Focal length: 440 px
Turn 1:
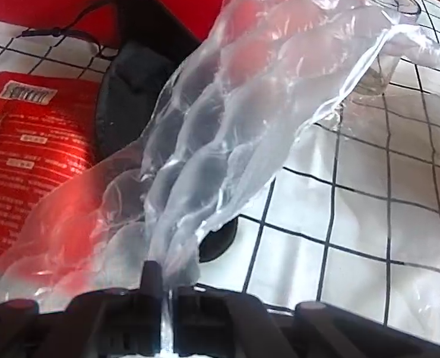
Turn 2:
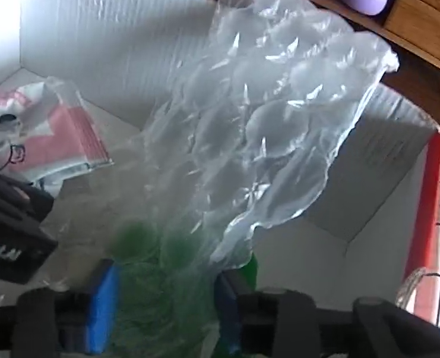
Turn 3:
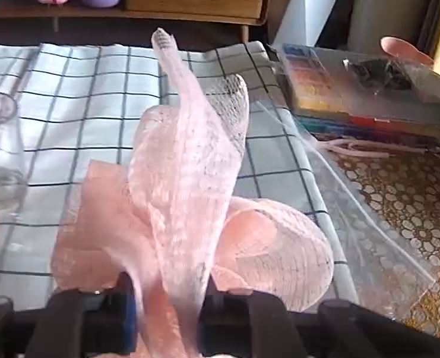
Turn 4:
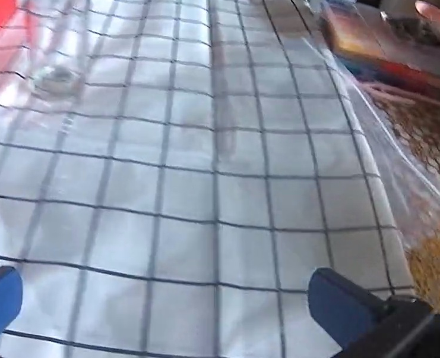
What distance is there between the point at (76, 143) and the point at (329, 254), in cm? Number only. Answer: 19.3
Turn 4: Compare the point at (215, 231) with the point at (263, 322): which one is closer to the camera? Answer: point at (263, 322)
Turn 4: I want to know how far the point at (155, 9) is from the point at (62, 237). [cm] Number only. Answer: 33.2
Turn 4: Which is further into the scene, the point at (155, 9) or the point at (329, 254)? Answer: point at (155, 9)
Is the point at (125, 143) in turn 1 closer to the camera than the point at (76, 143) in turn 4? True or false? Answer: true
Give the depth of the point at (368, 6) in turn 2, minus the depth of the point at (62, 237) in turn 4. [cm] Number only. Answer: 102.1
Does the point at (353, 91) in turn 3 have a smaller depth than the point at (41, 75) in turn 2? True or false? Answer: false
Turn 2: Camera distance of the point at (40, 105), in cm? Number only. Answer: 20.9
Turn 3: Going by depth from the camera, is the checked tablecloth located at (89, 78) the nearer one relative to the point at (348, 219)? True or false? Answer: false
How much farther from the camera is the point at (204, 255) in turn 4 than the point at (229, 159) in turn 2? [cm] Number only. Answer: 8.4
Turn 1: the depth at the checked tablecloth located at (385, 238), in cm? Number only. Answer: 24.7
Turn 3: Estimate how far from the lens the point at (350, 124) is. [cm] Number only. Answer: 43.9
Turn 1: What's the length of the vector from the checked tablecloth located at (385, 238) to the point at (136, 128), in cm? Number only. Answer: 16.2
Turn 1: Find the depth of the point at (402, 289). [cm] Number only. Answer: 22.5
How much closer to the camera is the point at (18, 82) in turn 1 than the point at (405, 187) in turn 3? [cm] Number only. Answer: 11.9
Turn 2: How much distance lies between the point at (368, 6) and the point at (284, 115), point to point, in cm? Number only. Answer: 128.0
